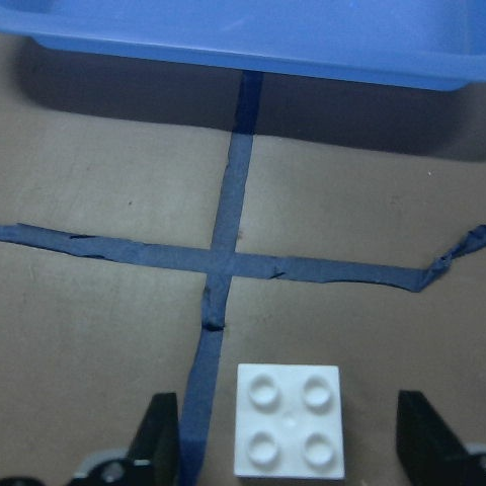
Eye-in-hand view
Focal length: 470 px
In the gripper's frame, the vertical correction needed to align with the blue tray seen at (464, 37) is 15.4 centimetres up.
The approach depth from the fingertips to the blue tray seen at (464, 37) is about 8.8 centimetres.
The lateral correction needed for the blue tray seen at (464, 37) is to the right.
